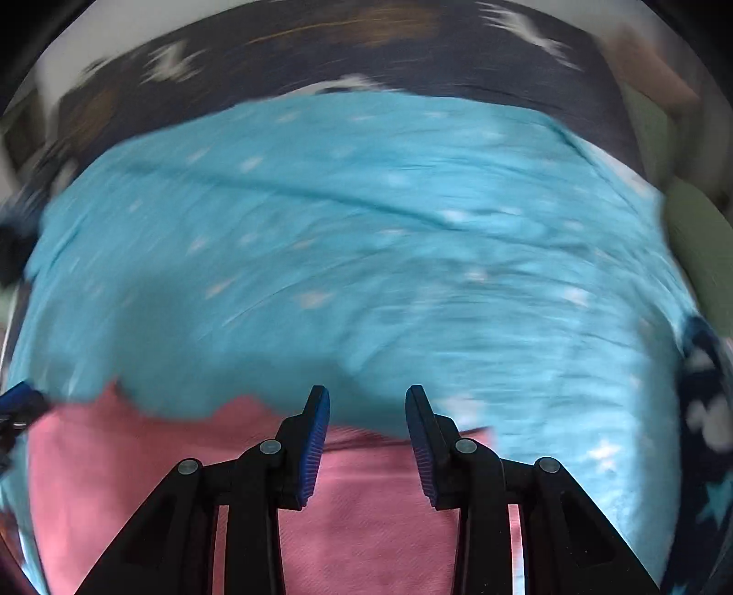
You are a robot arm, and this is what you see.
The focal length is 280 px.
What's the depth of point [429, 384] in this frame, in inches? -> About 5.6 in.
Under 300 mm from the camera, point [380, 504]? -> Yes.
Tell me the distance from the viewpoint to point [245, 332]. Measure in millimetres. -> About 163 mm from the camera.
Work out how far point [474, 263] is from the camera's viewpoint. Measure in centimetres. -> 20.0 cm from the camera.
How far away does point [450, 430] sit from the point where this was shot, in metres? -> It's 0.088 m away.
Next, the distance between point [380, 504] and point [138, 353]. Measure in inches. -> Just about 7.4 in.
